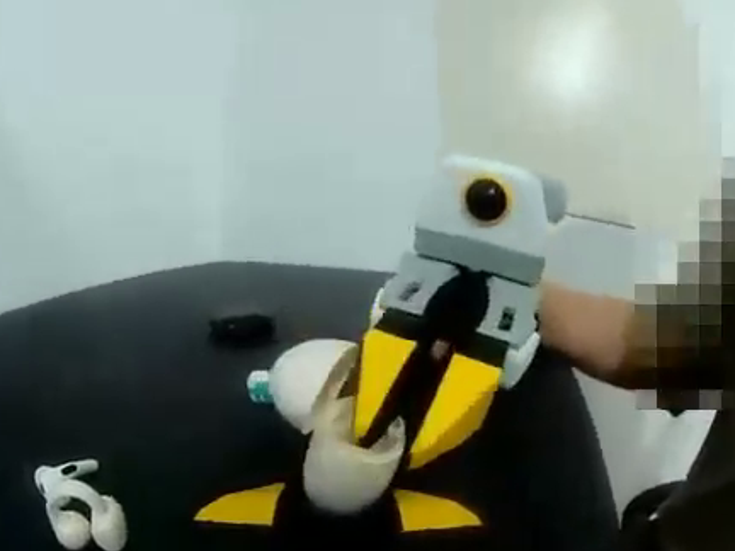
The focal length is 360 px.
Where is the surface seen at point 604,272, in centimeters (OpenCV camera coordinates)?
(45.2, -2.0, 57.9)

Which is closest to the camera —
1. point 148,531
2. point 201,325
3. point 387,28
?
point 148,531

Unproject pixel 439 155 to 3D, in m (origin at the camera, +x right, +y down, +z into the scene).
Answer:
(0.137, -0.227, 0.645)

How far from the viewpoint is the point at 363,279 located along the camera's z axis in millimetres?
609

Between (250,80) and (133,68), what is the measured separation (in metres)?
0.281

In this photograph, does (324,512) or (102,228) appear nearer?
(324,512)

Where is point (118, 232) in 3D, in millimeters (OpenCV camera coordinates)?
(-460, -97, 556)

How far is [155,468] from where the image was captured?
11.5 centimetres

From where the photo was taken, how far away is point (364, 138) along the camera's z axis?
26.78 inches

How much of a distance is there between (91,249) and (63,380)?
1.471 feet

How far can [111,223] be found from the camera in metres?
0.540

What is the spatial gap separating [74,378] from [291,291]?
0.325 meters

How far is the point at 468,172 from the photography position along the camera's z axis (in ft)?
0.612

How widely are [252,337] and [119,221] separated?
487mm

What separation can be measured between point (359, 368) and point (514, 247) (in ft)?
0.367

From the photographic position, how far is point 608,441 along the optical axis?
574 mm

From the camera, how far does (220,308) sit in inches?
14.93

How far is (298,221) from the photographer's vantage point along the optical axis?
29.80 inches

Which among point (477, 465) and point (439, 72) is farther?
point (439, 72)

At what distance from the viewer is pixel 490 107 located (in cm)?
59.5

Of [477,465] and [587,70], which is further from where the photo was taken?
[587,70]

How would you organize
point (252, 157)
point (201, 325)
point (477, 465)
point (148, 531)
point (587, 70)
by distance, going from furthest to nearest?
point (252, 157) > point (587, 70) > point (201, 325) > point (477, 465) > point (148, 531)

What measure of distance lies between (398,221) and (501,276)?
504 millimetres
